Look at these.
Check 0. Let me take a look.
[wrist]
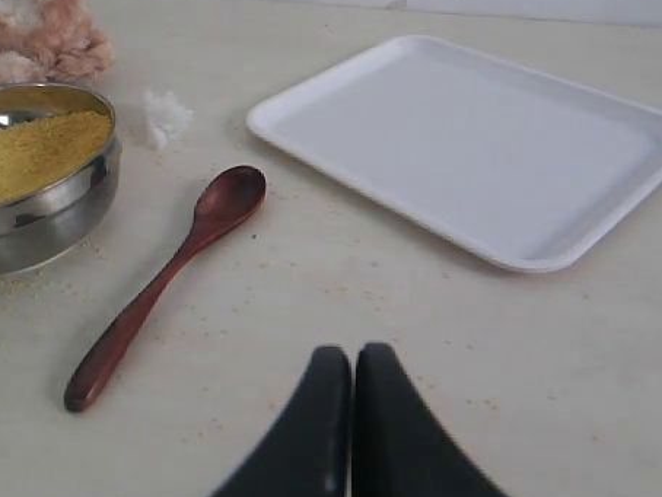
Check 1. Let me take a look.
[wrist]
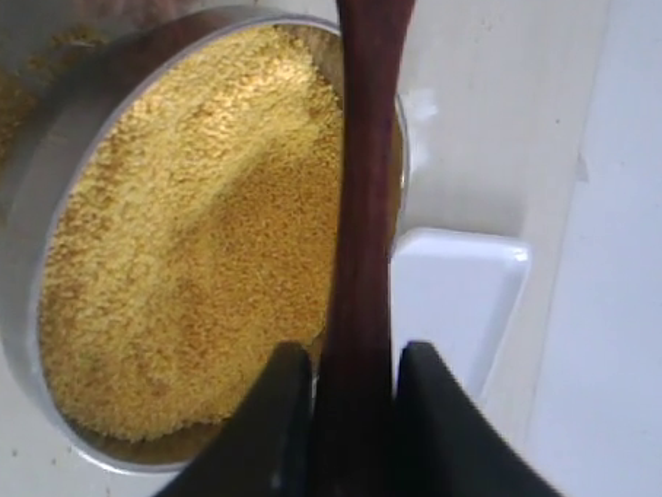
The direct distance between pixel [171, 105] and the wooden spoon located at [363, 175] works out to 99 millimeters.
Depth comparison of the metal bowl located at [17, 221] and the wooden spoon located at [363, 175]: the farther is the metal bowl.
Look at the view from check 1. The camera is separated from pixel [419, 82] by 355 millimeters.
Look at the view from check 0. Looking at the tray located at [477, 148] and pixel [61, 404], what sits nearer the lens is pixel [61, 404].
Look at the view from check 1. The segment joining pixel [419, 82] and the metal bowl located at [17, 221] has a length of 233 millimeters.
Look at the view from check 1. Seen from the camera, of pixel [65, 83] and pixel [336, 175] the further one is pixel [336, 175].
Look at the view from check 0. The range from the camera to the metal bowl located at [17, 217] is 362 millimeters.
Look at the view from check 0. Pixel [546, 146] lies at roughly 469 millimeters from the camera.
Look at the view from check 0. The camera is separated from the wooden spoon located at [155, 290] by 380 millimeters.
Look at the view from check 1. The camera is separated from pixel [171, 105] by 187 millimeters.
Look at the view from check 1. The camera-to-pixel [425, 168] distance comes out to 390 millimeters.
